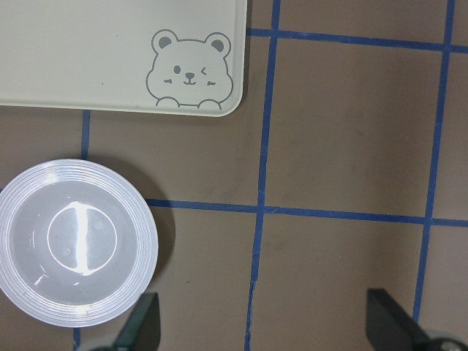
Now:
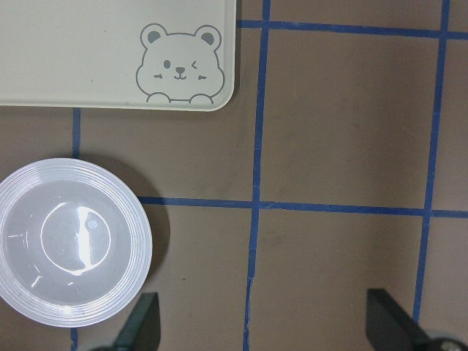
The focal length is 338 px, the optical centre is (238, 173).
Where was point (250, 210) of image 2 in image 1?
[255, 214]
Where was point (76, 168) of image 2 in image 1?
[84, 169]
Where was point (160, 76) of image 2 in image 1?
[170, 81]
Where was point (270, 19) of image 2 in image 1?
[279, 28]
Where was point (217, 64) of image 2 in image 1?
[226, 71]
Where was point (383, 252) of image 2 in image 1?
[384, 259]
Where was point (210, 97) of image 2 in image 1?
[219, 103]
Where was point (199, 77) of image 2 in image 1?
[209, 83]
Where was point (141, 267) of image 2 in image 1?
[146, 269]
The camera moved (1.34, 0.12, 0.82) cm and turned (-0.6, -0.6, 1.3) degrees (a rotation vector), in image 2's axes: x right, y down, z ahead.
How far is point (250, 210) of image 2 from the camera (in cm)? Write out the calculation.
Same point in image 1: (255, 214)
Lens distortion: small
With the camera's turn undone = (255, 214) rotated by (0.6, 0.6, -1.3) degrees = (259, 210)
Shift in x = 259 − 250 = 9 px, too small to triangulate
Depth by eye ≈ 46.6 cm
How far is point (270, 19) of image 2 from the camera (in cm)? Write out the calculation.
Same point in image 1: (279, 28)
Lens distortion: small
With the camera's turn undone = (279, 28) rotated by (0.6, 0.6, -1.3) degrees = (279, 23)
Shift in x = 279 − 270 = 9 px, too small to triangulate
Depth by eye ≈ 44.2 cm
